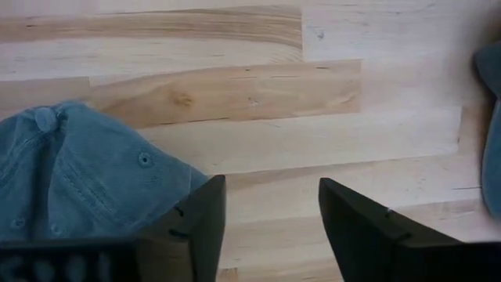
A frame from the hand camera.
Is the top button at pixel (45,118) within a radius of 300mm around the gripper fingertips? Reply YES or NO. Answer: YES
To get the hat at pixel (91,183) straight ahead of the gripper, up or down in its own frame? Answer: down
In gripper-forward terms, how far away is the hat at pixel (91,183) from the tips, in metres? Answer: 0.061m
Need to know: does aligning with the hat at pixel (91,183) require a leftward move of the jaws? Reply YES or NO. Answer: YES
